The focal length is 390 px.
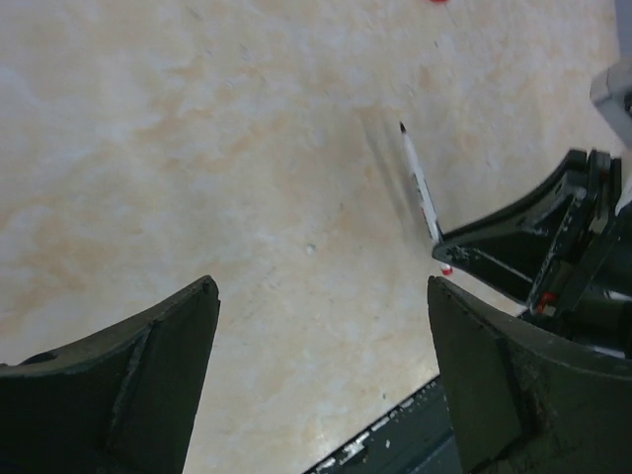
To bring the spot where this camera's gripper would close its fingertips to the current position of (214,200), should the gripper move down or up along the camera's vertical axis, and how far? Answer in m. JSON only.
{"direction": "up", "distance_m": 0.043}

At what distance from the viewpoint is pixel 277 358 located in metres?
0.282

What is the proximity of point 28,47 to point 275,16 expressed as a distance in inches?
5.98

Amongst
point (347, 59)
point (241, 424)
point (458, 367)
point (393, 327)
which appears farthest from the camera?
point (393, 327)

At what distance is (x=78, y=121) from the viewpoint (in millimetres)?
211

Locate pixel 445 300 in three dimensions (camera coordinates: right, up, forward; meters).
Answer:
(0.041, -0.021, 0.126)

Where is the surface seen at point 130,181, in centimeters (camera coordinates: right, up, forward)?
(-11.2, 3.3, 22.6)

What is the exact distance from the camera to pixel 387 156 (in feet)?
1.088

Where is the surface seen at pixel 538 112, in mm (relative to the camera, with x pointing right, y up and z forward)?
(260, 150, 456)

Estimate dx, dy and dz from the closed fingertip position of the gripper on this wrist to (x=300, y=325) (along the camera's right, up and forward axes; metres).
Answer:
(-0.016, -0.047, 0.142)

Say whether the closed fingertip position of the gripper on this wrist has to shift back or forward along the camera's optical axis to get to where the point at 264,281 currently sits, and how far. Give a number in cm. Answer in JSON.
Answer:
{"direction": "forward", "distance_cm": 12.5}

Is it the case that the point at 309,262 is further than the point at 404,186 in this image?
No

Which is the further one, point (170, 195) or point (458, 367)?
point (170, 195)

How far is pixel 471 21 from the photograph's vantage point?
38.6cm

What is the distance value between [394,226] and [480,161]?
0.138 m

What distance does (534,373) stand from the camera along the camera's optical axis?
0.239 feet

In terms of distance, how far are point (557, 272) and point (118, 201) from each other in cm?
27.3

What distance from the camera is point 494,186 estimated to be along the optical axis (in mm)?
414

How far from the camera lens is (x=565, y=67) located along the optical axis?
0.486 metres

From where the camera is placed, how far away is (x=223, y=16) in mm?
253

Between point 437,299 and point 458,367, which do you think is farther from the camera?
point 437,299

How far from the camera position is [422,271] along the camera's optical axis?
0.359 m

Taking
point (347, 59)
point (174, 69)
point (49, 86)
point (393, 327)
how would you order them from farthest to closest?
point (393, 327) → point (347, 59) → point (174, 69) → point (49, 86)

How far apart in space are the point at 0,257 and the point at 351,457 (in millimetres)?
285

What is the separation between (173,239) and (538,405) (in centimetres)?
21.7

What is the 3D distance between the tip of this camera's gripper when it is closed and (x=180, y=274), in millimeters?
130
